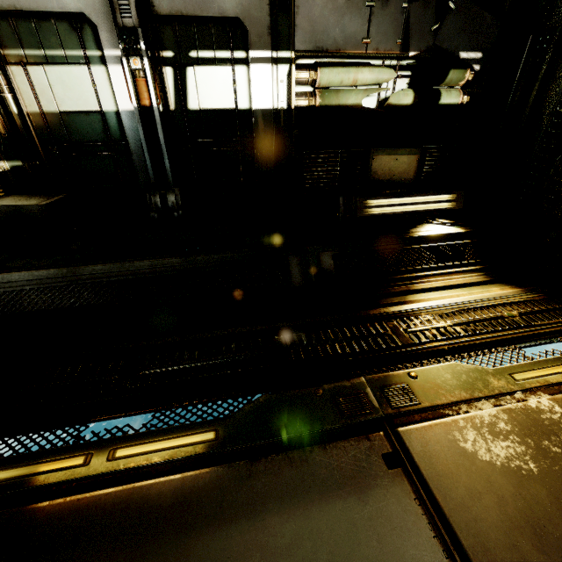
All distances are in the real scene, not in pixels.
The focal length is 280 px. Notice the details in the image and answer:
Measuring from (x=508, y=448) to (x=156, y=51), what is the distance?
532 centimetres

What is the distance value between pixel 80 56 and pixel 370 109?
3.94 meters

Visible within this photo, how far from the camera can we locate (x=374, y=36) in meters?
3.91

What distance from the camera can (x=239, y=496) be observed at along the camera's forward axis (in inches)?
60.9

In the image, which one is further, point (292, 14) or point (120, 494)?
point (292, 14)

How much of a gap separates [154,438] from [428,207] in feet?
14.0

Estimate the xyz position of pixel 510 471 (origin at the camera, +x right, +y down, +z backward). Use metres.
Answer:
(1.33, 1.10, -1.63)

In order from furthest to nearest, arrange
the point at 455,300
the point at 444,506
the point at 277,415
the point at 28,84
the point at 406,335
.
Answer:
the point at 28,84 → the point at 455,300 → the point at 406,335 → the point at 277,415 → the point at 444,506

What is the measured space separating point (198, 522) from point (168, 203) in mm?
3831

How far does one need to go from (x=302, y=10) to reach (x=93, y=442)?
16.7 feet

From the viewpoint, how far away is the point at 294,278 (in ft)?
10.5

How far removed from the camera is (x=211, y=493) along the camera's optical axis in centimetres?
156

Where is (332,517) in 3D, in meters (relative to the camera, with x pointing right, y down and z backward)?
(0.27, 1.23, -1.46)

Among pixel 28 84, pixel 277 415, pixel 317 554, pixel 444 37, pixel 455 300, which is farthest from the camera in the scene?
pixel 444 37

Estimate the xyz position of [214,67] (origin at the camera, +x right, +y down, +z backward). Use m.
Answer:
(-0.89, -2.87, -3.77)

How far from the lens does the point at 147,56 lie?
3451 mm

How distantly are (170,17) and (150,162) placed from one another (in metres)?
1.72

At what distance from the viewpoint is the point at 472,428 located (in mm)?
1851

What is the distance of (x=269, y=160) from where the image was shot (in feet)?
14.6

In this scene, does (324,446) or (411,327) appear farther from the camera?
(411,327)

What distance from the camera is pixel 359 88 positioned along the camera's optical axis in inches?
173

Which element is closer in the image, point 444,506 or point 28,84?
point 444,506

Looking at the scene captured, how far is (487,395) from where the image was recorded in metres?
2.01
